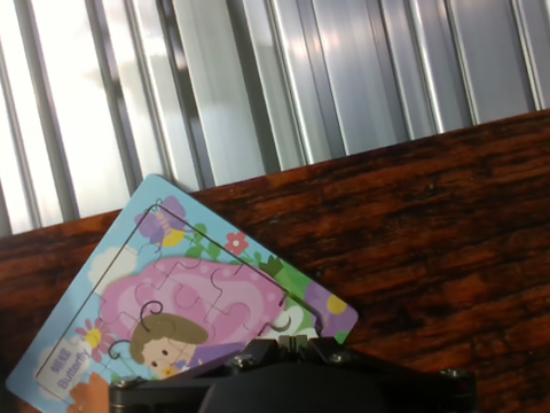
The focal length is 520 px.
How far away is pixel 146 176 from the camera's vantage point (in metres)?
0.307

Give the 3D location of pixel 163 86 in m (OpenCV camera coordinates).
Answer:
(-0.065, -0.070, 0.307)

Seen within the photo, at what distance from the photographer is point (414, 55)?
0.303m

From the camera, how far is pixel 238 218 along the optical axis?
0.305 m

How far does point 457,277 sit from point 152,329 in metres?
0.180

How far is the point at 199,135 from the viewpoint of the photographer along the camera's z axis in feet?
1.006

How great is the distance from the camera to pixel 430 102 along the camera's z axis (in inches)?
11.91

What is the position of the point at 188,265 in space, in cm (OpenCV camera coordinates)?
(-4.9, 3.4, 30.0)

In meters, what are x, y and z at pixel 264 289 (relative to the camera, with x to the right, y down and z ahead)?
(-0.006, 0.048, 0.299)

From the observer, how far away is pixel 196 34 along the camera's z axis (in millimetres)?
306

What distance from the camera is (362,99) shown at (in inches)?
11.96

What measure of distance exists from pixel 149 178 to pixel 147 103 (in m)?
0.045

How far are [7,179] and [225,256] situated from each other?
134mm

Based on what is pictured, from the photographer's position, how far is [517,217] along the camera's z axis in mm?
300

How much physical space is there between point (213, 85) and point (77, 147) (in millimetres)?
87

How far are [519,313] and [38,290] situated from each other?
0.281 m

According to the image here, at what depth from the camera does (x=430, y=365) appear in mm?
303
